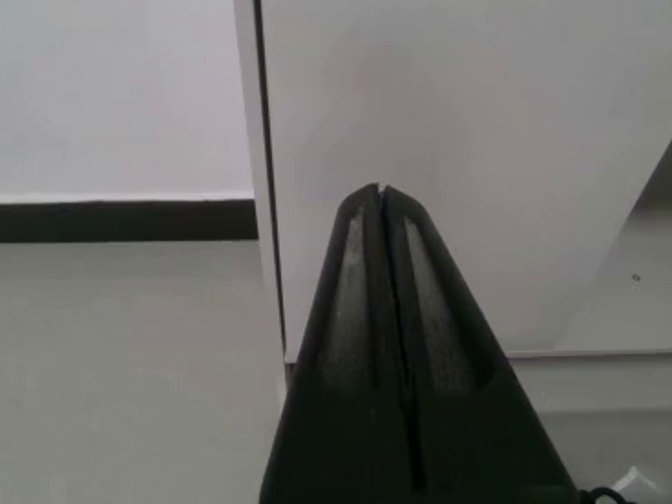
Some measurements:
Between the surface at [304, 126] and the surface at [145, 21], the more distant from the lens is the surface at [145, 21].
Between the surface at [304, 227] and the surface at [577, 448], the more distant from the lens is the surface at [577, 448].
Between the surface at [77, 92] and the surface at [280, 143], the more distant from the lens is the surface at [77, 92].
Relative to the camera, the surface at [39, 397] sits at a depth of 56 centimetres.
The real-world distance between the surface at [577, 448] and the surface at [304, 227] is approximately 39 centimetres.
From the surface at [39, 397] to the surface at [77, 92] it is 29 centimetres.
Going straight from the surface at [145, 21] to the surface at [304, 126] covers 27 centimetres.
